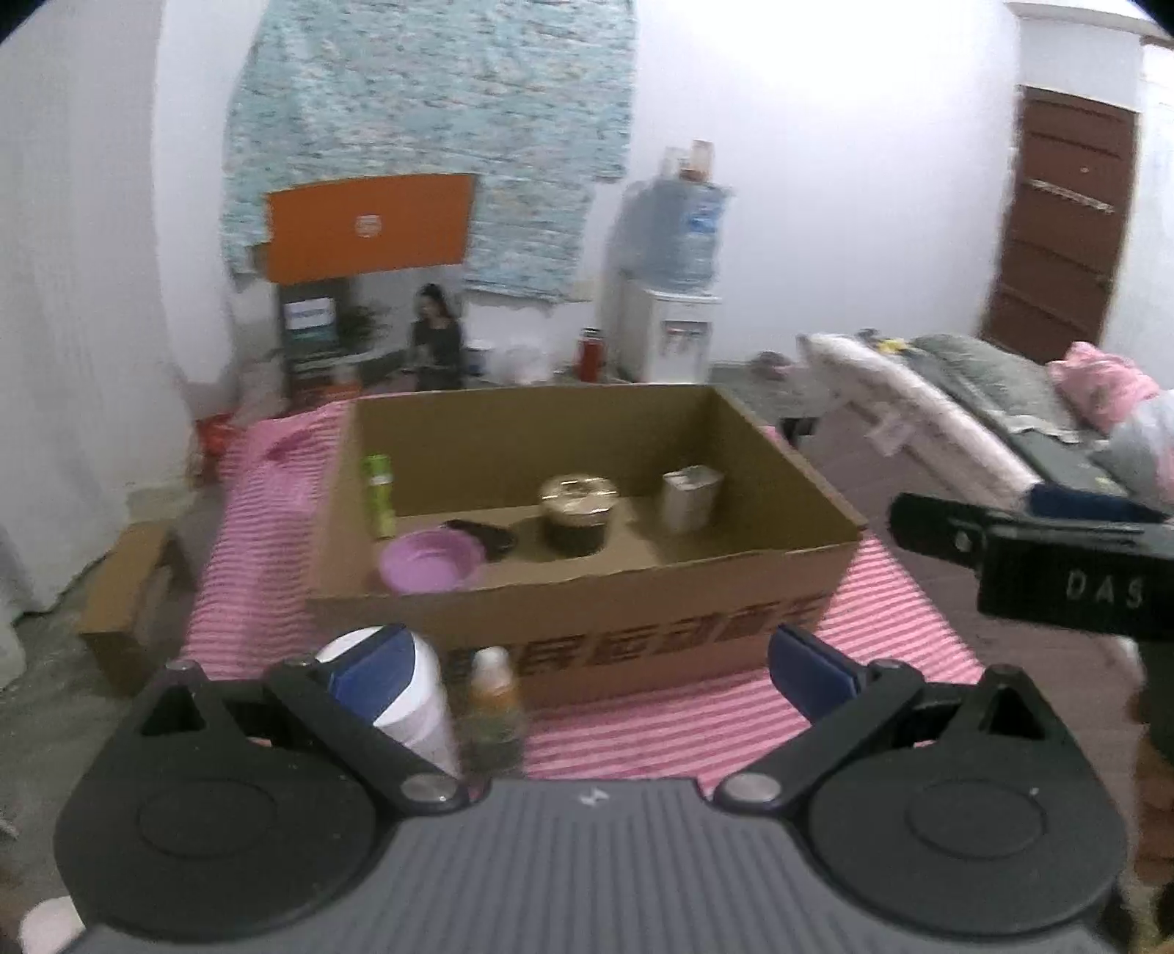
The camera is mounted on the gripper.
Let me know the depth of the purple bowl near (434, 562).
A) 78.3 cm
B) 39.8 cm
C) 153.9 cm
B) 39.8 cm
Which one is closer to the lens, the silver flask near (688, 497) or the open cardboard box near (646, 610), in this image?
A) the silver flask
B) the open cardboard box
B) the open cardboard box
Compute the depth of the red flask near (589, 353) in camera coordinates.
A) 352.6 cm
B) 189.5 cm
B) 189.5 cm
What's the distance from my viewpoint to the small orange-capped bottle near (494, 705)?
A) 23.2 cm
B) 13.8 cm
A) 23.2 cm
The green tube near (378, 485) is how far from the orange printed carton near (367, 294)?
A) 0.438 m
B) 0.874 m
B) 0.874 m
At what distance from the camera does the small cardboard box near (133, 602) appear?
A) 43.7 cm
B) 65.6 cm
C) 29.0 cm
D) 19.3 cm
B) 65.6 cm
